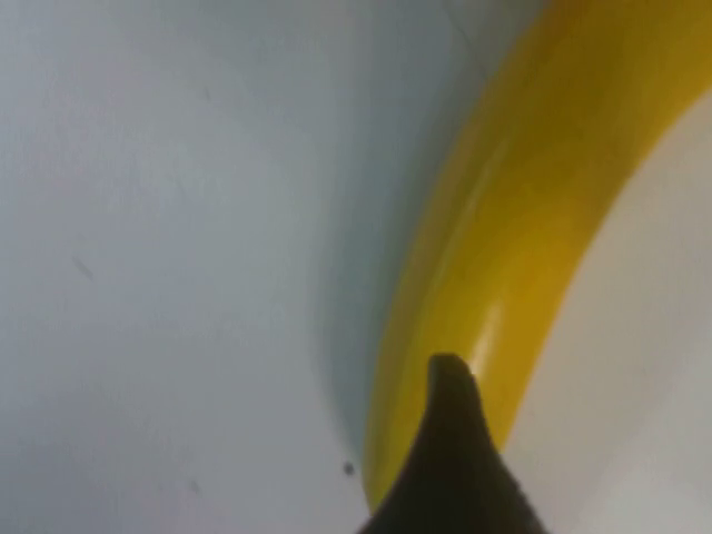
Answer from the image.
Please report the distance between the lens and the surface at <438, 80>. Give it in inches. 8 inches
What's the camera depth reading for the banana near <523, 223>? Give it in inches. 6 inches
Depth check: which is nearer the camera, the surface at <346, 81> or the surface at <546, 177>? The surface at <546, 177>
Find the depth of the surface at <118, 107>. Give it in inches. 8 inches
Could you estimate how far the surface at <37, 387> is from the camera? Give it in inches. 9 inches
